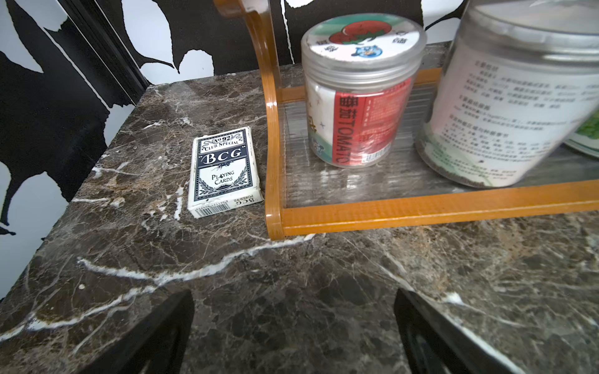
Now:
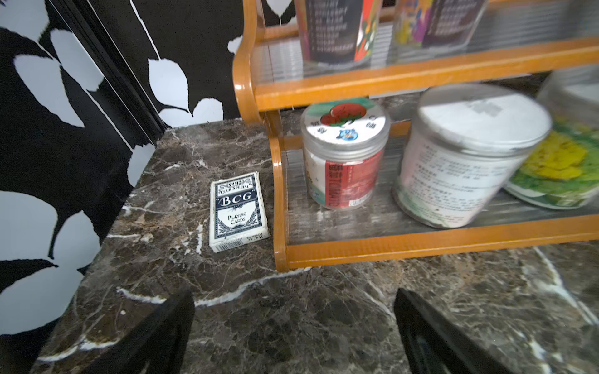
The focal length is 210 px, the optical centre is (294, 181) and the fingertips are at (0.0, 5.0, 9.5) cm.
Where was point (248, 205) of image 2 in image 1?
[237, 163]
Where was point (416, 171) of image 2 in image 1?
[459, 107]
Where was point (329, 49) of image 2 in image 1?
out of view
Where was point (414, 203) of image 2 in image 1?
[447, 156]
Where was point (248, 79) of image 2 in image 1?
out of view
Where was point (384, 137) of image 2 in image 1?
[418, 56]
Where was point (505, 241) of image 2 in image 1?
[572, 202]
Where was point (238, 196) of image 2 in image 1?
[225, 153]
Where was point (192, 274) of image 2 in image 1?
[168, 243]
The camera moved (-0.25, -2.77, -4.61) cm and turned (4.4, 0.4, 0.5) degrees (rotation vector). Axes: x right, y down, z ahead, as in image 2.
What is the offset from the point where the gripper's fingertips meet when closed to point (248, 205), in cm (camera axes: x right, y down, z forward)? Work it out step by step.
Same point in image 1: (237, 163)
Lens distortion: small, but non-square pixels can throw off triangulation
Depth ≈ 25.5 cm
Right of the camera ≈ -5.5 cm
Down from the camera ≈ 2.7 cm
From the fingertips = (right, down, depth) - fingertips = (-5.5, 2.7, 25.5) - (0.0, 5.0, 9.5) = (-5.5, -2.3, 16.0) cm
Between the fingers? no
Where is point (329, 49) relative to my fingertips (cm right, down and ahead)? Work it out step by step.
Same point in image 1: out of view, so can't triangulate
Depth ≈ 13.9 cm
Right of the camera ≈ 2.3 cm
Down from the camera ≈ -8.2 cm
From the fingertips = (right, down, depth) - fingertips = (2.3, -8.2, 13.9) - (0.0, 5.0, 9.5) = (2.3, -13.2, 4.4) cm
Between the fingers? no
